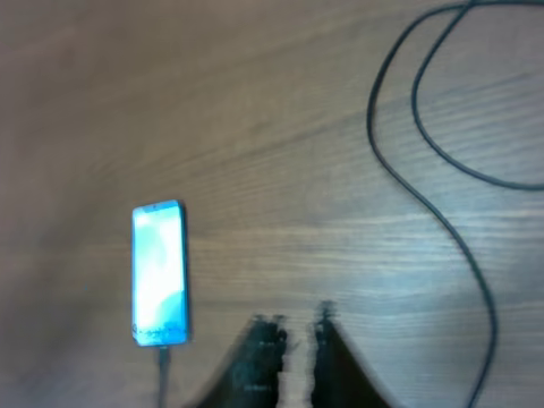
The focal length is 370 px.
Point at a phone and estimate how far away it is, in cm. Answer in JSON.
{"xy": [160, 328], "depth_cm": 41.2}
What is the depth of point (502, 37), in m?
0.345
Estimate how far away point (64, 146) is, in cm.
54.4
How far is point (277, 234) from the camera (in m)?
0.392
